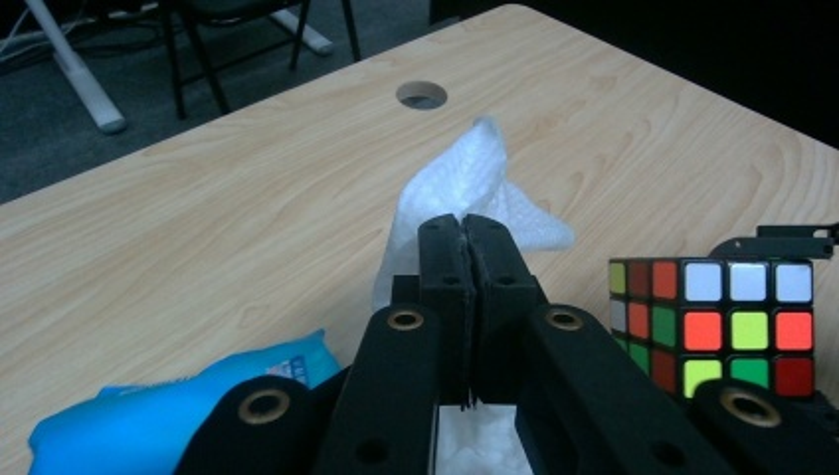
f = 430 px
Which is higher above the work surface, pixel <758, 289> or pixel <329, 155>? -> Pixel <758, 289>
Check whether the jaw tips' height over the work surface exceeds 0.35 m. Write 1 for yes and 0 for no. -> 0
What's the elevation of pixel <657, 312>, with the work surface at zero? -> Approx. 0.09 m
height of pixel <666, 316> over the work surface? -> Approx. 0.09 m
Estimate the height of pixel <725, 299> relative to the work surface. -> Approx. 0.10 m
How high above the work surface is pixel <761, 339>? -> Approx. 0.09 m
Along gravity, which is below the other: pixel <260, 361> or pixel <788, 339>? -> Pixel <260, 361>
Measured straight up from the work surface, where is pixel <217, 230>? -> Approx. 0.00 m
